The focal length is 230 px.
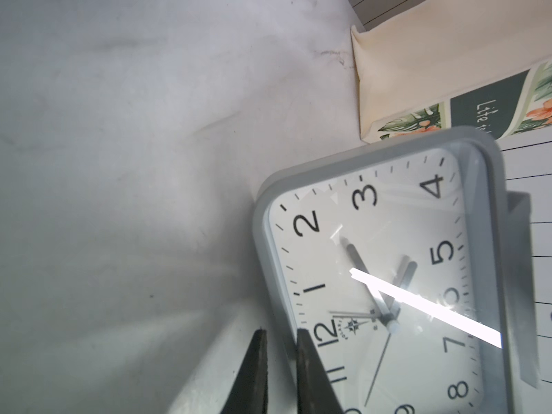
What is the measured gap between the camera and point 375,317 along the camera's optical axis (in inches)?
4.19

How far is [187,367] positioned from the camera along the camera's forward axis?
0.285ft

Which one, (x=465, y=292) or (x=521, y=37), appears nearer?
(x=465, y=292)

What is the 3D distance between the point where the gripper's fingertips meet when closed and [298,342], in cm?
1.3

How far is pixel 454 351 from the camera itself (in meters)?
0.111

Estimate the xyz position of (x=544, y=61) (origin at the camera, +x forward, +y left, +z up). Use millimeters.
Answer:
(201, -234, 119)

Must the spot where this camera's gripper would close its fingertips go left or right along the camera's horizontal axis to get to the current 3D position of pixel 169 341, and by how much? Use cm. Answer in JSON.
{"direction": "left", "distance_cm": 3.8}

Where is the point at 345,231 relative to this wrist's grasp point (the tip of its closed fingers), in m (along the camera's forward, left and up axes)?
(0.005, -0.030, 0.041)

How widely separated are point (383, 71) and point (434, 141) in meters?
0.229

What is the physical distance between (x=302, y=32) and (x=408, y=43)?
15.7 cm

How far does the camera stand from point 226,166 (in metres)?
0.108

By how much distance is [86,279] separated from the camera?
0.065m

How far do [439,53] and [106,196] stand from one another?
32.2 centimetres

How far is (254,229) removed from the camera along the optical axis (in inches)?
3.59

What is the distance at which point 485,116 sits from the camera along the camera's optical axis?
0.893ft

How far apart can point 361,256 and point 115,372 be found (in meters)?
0.095

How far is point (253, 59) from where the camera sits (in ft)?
0.422

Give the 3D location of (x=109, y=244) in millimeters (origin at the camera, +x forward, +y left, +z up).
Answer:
(70, 50, -11)

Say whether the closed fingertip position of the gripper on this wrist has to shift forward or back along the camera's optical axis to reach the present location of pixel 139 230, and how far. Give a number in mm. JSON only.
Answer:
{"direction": "back", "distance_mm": 18}

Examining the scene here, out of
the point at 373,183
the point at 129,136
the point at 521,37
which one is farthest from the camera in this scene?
the point at 521,37

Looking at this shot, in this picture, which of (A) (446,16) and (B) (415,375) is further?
(A) (446,16)

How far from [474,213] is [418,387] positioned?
0.084 m

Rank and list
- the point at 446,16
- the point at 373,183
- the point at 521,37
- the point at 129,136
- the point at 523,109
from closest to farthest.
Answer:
the point at 129,136 < the point at 373,183 < the point at 521,37 < the point at 446,16 < the point at 523,109

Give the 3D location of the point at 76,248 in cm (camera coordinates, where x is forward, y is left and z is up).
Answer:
(6.4, 5.5, -1.1)

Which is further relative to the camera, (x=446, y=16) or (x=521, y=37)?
(x=446, y=16)

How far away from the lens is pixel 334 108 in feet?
0.722

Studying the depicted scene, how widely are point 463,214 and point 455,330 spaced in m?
0.053
